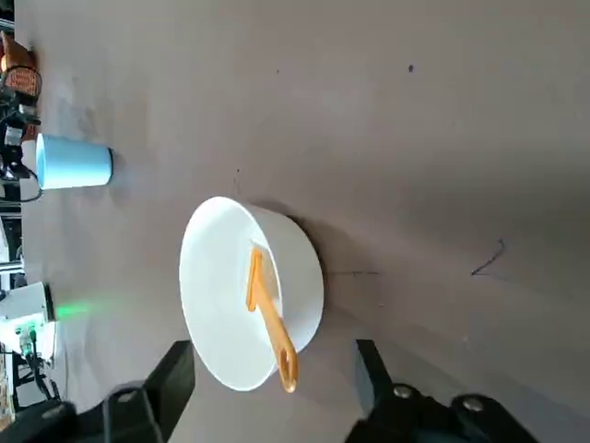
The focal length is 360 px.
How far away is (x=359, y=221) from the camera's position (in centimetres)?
20.2

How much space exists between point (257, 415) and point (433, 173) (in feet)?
0.76

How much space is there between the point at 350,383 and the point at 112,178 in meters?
0.47

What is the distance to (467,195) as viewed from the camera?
158mm

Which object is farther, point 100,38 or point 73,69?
point 73,69

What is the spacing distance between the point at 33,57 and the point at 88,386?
0.88 m

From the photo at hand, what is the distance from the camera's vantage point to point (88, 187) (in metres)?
0.63

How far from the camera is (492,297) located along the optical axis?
0.498 ft

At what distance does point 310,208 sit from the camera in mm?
229

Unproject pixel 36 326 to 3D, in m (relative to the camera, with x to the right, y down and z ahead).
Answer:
(-0.677, 0.269, 0.923)

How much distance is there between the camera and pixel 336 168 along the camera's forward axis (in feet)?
0.69

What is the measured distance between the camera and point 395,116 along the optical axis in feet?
0.60

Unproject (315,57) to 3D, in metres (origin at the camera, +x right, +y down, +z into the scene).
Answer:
(0.012, -0.102, 0.219)

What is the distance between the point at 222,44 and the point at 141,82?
182 mm

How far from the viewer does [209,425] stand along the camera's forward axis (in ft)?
1.12

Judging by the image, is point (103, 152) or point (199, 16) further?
point (103, 152)

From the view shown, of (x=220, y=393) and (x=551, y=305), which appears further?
(x=220, y=393)
